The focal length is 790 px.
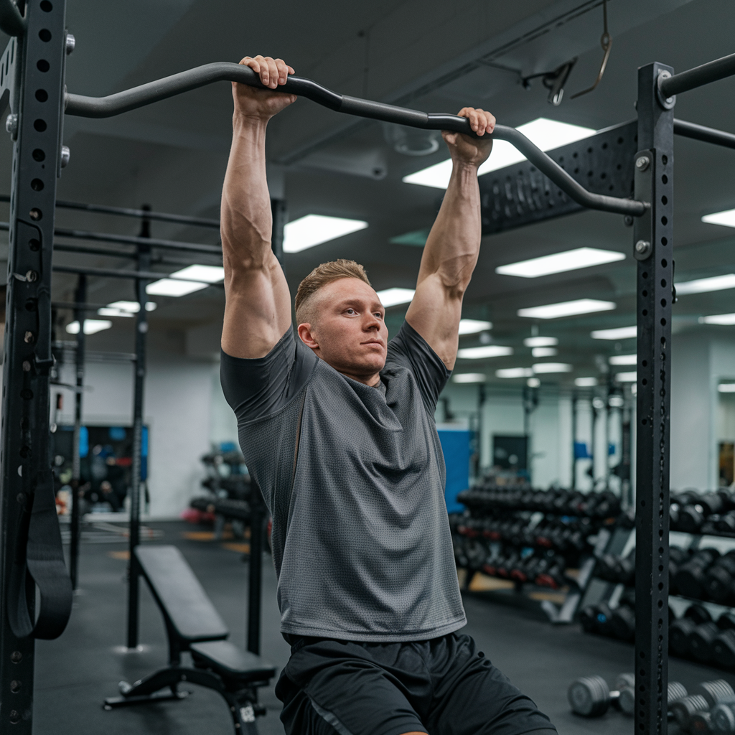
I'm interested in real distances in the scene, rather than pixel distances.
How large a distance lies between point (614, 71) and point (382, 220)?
2569 millimetres

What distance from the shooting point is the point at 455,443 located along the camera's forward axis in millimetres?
7121

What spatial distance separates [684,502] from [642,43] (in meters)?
2.74

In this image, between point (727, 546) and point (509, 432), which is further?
point (509, 432)

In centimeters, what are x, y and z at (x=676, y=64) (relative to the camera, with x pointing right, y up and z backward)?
(143, 140, -365)

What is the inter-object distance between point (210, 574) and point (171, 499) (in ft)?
16.8

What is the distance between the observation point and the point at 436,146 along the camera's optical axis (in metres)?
4.14

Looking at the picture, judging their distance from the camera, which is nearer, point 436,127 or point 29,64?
point 29,64

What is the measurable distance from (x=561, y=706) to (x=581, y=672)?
2.23 feet

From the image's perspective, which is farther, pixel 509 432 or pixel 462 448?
pixel 509 432

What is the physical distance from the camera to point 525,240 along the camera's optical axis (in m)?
6.65

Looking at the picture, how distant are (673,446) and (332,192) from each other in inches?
214

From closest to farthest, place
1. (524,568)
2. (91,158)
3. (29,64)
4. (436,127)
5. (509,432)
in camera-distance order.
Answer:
(29,64) → (436,127) → (91,158) → (524,568) → (509,432)

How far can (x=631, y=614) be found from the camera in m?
4.92

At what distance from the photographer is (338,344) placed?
4.90 ft

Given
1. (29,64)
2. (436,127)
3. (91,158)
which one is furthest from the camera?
(91,158)

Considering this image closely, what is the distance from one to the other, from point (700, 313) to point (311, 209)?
3.83 meters

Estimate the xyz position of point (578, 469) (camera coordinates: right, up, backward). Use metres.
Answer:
(3.54, -1.72, -13.26)

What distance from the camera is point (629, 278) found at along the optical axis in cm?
686

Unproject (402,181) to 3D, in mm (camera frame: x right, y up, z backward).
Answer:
(224, 1198, -5082)

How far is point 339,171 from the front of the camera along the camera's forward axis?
4.67 meters

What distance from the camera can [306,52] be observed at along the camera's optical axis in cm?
371

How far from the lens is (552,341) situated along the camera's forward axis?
27.9 feet
